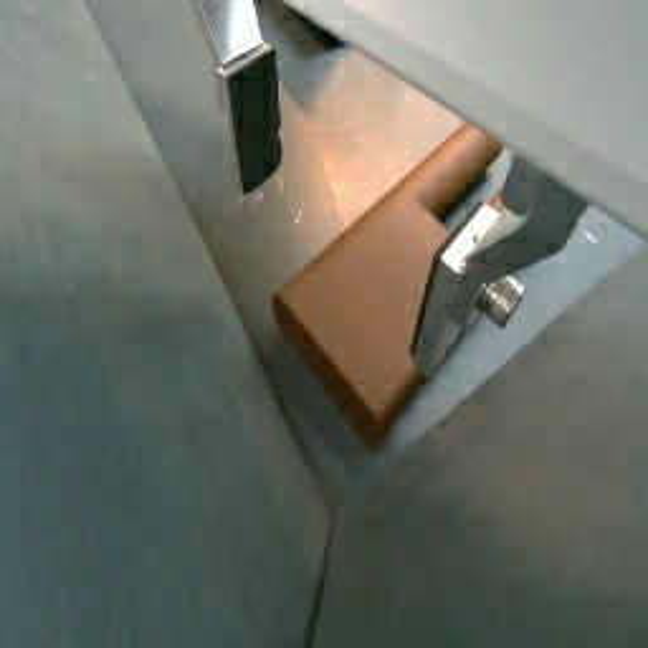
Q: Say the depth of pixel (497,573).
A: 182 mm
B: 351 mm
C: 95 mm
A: C: 95 mm
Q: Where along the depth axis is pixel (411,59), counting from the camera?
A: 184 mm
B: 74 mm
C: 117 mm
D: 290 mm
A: B: 74 mm
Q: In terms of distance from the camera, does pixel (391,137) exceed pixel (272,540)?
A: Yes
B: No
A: A: Yes
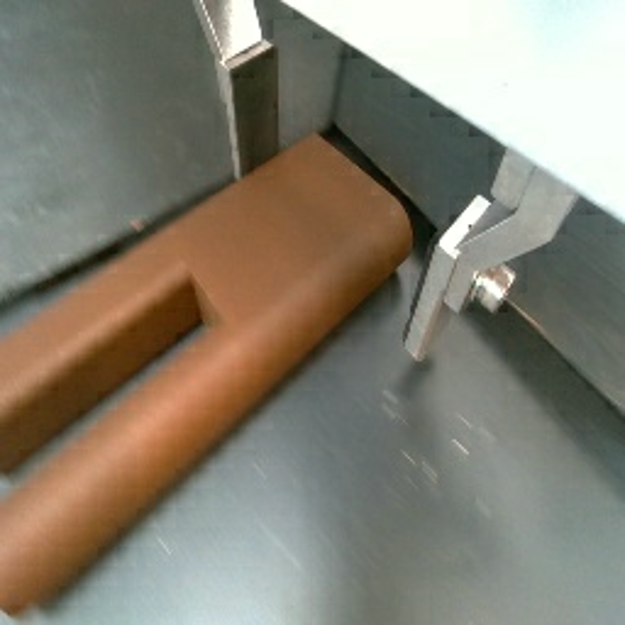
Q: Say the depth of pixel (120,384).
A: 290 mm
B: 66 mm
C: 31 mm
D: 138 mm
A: D: 138 mm
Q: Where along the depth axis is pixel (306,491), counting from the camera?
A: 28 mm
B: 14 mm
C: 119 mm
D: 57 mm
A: C: 119 mm
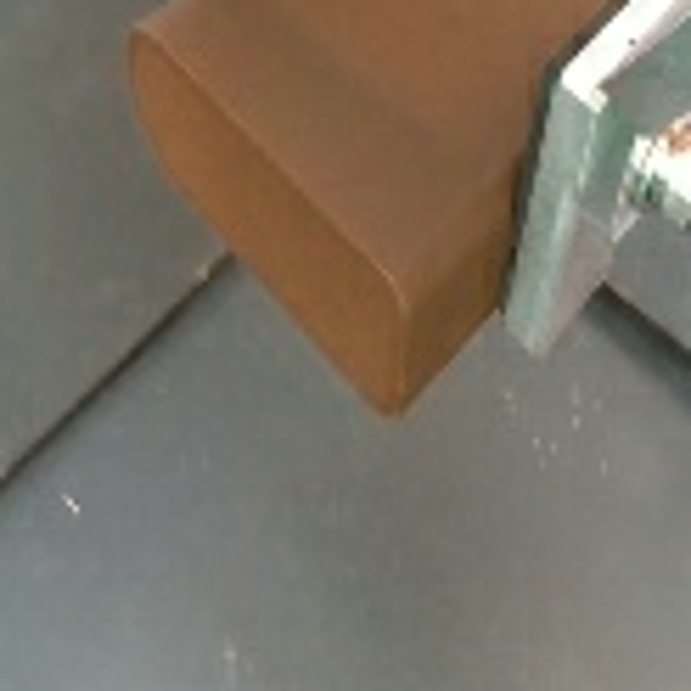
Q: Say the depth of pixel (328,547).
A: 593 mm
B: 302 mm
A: B: 302 mm
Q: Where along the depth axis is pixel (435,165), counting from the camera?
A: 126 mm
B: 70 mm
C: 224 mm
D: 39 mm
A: A: 126 mm
